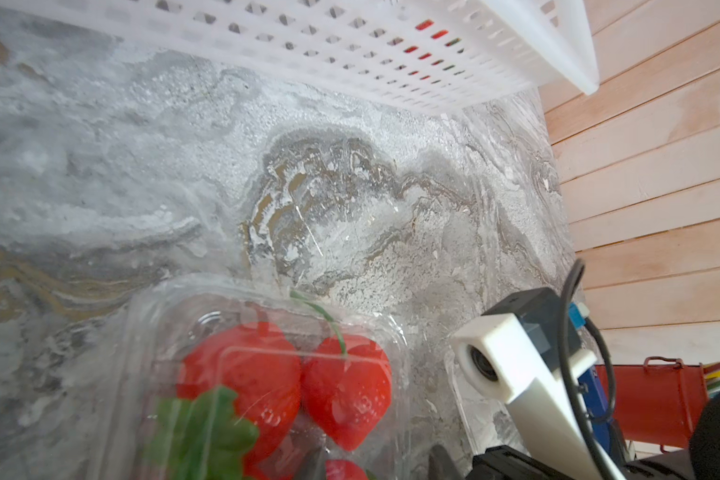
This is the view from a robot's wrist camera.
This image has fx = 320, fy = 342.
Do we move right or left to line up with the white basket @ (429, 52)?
Easy: right.
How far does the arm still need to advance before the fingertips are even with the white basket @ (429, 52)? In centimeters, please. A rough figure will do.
I'd say 10 centimeters.
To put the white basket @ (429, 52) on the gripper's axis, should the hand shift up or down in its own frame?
It's up in the gripper's frame.
